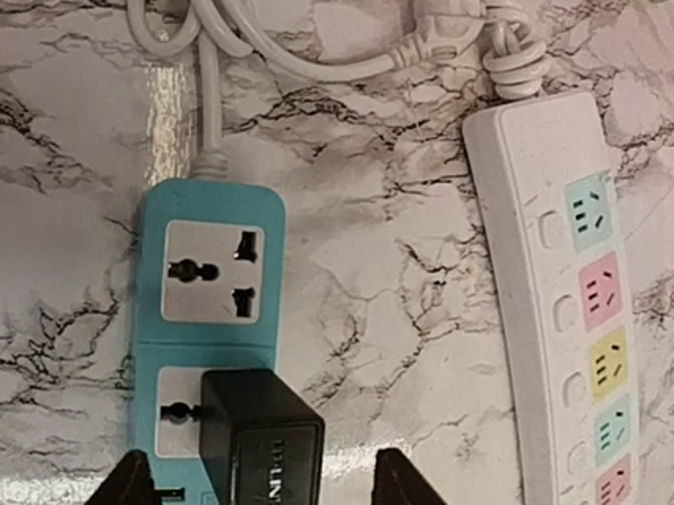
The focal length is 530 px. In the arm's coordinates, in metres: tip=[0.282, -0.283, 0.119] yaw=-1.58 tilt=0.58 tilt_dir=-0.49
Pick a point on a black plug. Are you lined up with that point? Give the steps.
Black plug: pixel (261, 433)
Where the gripper would land: (215, 405)
Error right in the image ~ 0.009 m
Error up in the image ~ -0.004 m
Image right, in the arm's axes = (cos(yaw), sin(yaw)) = (cos(-1.58), sin(-1.58)) = (-0.009, -1.000)
Image up, in the arm's axes = (-sin(yaw), cos(yaw)) = (1.000, -0.009)
Move = error right * image right + error up * image up = 0.009 * (-0.009, -1.000) + (-0.004) * (1.000, -0.009) = (-0.004, -0.009) m
Target = tip + move = (0.282, -0.283) + (-0.004, -0.009) = (0.278, -0.292) m
Length of the move = sqrt((-0.004)**2 + (-0.009)**2) = 0.010 m
Lined up (within 0.02 m)? 0.010 < 0.02, so yes
